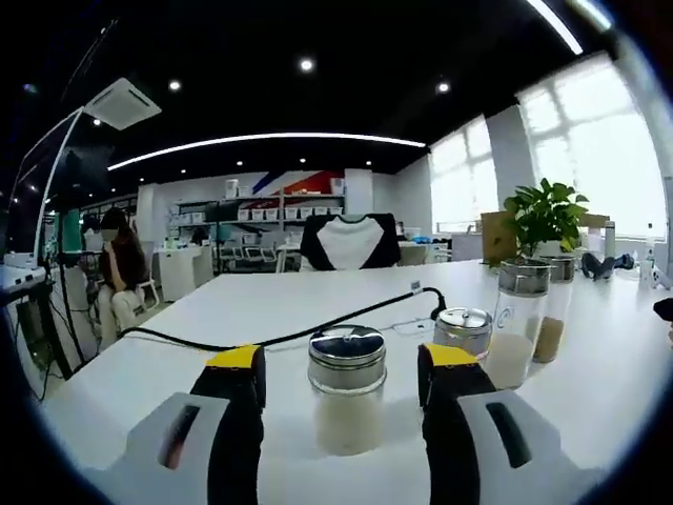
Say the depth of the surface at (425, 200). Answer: 4.26 m.
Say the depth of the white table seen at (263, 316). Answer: 0.38 m.
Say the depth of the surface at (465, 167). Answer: 2.99 m.
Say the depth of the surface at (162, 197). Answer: 4.00 m.
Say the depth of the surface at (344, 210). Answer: 5.01 m.
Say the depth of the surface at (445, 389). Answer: 0.06 m.
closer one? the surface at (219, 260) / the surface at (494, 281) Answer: The surface at (494, 281).
